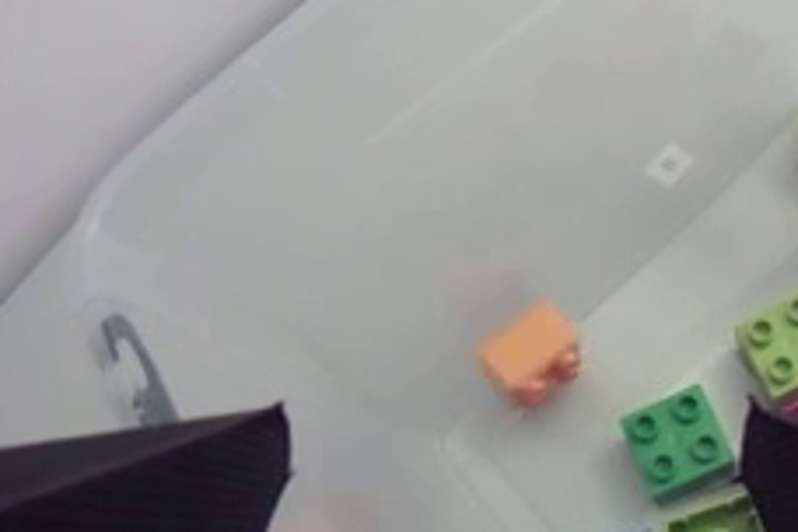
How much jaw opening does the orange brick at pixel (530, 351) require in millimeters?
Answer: approx. 35 mm
